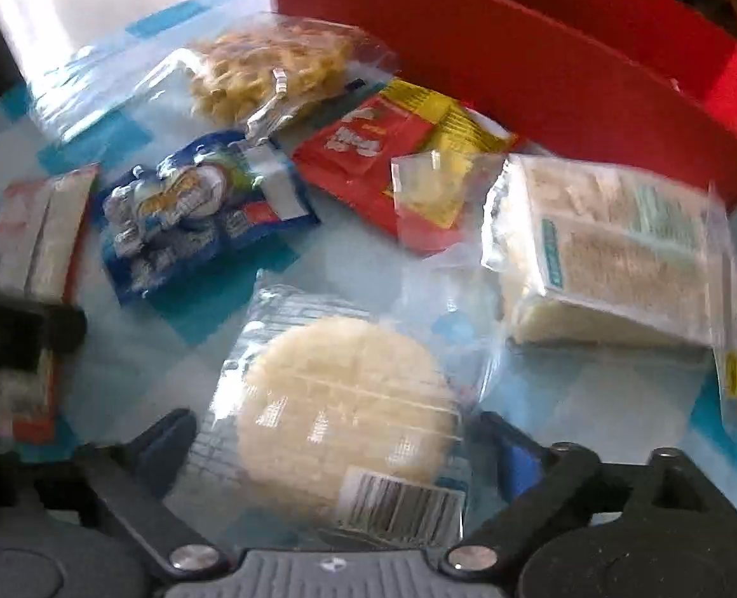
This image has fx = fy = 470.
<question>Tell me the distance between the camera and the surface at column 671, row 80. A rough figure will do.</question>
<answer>It's 11 inches away.</answer>
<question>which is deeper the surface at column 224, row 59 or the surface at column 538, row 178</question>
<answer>Probably the surface at column 224, row 59.</answer>
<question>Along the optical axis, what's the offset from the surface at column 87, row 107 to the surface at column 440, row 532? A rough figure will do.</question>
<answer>Something like -5 inches.</answer>
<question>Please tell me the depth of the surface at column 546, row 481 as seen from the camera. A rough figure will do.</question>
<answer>Depth: 3 inches.</answer>
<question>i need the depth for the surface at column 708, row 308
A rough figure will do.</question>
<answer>Around 6 inches.</answer>
